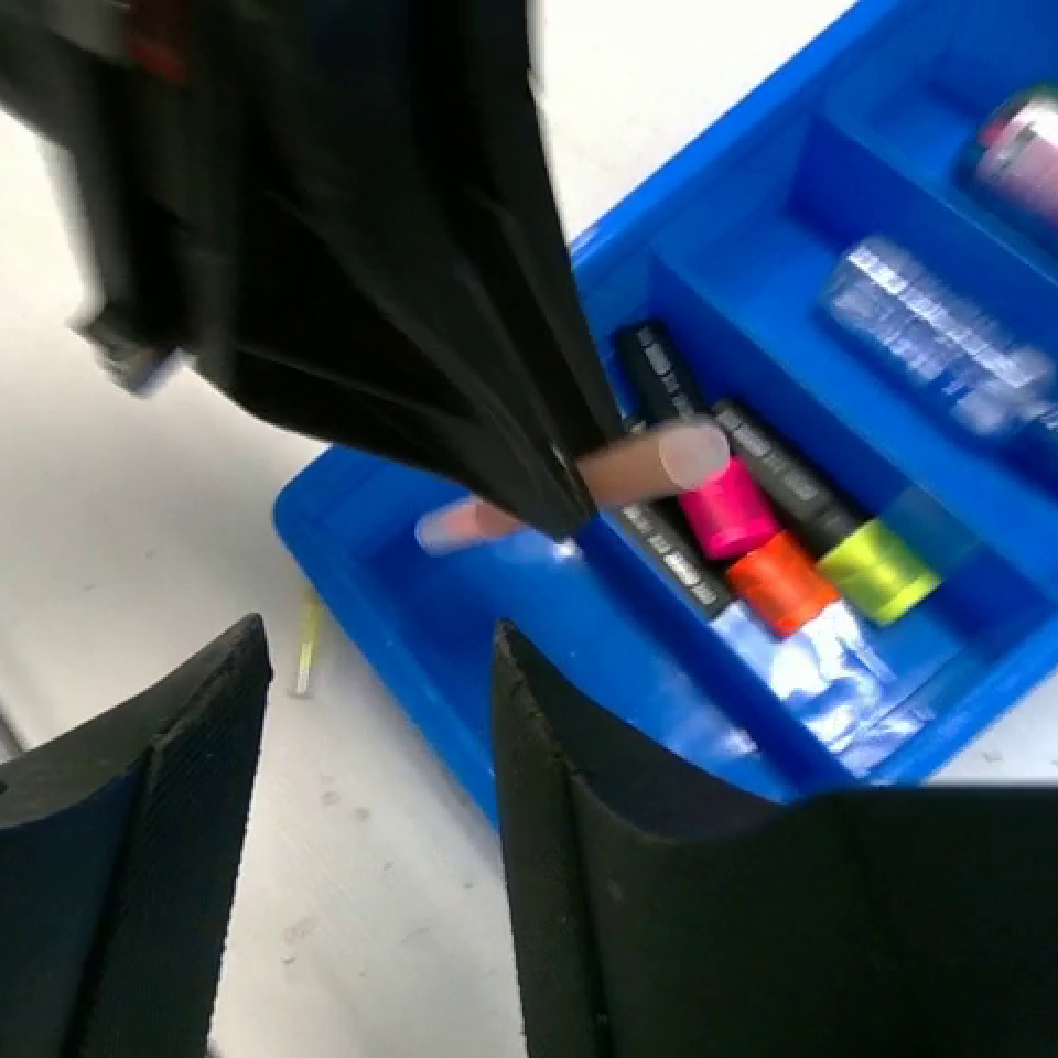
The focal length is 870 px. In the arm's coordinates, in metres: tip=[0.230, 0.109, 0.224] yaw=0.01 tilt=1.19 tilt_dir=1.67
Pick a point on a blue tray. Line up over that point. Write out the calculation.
Blue tray: pixel (840, 153)
Spot straight below the gripper: (514, 732)
Gap right in the image ≈ 0.136 m
Gap up in the image ≈ 0.208 m
Image right, in the arm's axes = (cos(yaw), sin(yaw)) = (cos(0.01), sin(0.01)) = (1.000, 0.010)
Image up, in the arm's axes = (-sin(yaw), cos(yaw)) = (-0.010, 1.000)
Move = gap right × image right + gap up × image up = 0.136 × (1.000, 0.010) + 0.208 × (-0.010, 1.000) = (0.134, 0.209) m
Target = tip + move = (0.230, 0.109) + (0.134, 0.209) = (0.364, 0.318) m
Length of the move = √(0.134² + 0.209²) = 0.248 m
Lined up already (within 0.02 m)? 0.248 ≥ 0.02, so no
